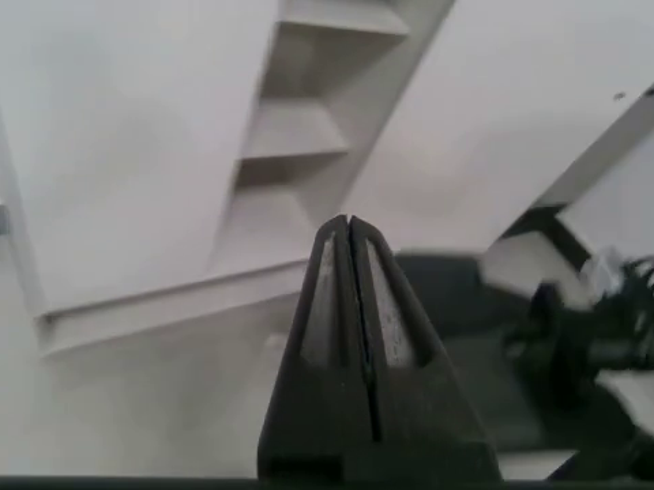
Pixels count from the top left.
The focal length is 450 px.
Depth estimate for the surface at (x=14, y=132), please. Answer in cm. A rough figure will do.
32 cm
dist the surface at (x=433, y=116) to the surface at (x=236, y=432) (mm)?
553 mm
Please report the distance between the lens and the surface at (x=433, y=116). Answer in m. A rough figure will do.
0.57 m
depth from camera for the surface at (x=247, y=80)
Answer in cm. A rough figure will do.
40 cm
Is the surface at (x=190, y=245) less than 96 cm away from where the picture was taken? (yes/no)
yes
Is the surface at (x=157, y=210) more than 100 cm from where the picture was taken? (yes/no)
no
